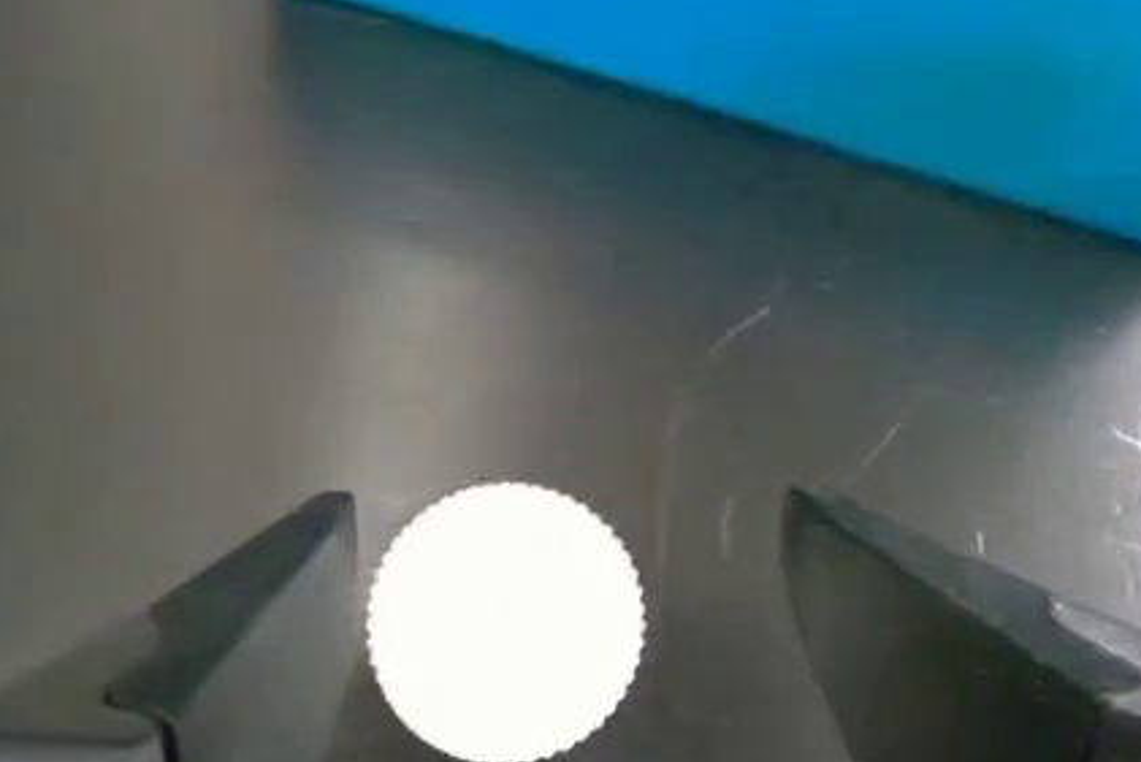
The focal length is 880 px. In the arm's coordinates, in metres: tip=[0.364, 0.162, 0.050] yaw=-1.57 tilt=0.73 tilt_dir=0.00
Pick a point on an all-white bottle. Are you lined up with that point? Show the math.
All-white bottle: pixel (508, 622)
Spot straight below the gripper: (590, 533)
Error right in the image ~ -0.010 m
Error up in the image ~ -0.012 m
Image right, in the arm's axes = (cos(yaw), sin(yaw)) = (cos(-1.57), sin(-1.57)) = (0.001, -1.000)
Image up, in the arm's axes = (-sin(yaw), cos(yaw)) = (1.000, 0.001)
Move = error right * image right + error up * image up = -0.010 * (0.001, -1.000) + (-0.012) * (1.000, 0.001) = (-0.012, 0.010) m
Target = tip + move = (0.364, 0.162) + (-0.012, 0.010) = (0.352, 0.172) m
Distance to move = sqrt((-0.012)**2 + 0.010**2) = 0.016 m
Lined up (within 0.02 m)? 0.016 < 0.02, so yes
